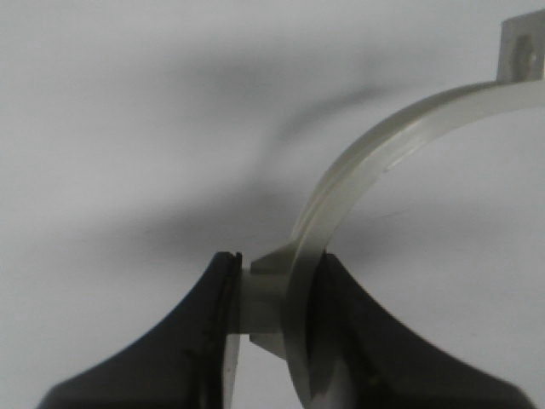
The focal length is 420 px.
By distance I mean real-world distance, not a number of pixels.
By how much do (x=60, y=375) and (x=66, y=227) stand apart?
7.4cm

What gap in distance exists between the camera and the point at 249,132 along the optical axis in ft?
0.645

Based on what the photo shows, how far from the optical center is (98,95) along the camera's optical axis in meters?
0.186

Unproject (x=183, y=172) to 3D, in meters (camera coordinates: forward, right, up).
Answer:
(0.196, -0.042, 0.006)

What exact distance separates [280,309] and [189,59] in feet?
0.402

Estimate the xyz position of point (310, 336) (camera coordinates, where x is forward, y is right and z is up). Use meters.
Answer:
(0.115, 0.010, -0.041)

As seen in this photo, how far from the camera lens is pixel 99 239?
0.641ft

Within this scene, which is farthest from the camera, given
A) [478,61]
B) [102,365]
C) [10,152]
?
[478,61]

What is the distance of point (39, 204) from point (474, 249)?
21.4 centimetres

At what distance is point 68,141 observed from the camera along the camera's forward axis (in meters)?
0.187

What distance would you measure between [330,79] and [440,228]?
0.095 m

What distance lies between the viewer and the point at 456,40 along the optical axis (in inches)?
7.95

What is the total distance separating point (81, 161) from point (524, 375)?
26.2cm

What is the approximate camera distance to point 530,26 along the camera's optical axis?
11.4cm

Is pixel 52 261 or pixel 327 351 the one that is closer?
pixel 327 351

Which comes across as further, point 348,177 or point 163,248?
point 163,248

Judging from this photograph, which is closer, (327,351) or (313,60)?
(327,351)

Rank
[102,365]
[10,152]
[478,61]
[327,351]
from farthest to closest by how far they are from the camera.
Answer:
1. [478,61]
2. [10,152]
3. [327,351]
4. [102,365]

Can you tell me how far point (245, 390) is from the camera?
0.714 feet

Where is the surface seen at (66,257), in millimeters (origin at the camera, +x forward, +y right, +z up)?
(195, -96, -33)

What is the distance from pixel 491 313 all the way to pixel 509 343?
2.3 centimetres

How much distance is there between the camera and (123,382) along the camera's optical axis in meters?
0.060

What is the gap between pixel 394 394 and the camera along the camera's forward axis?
0.058 metres
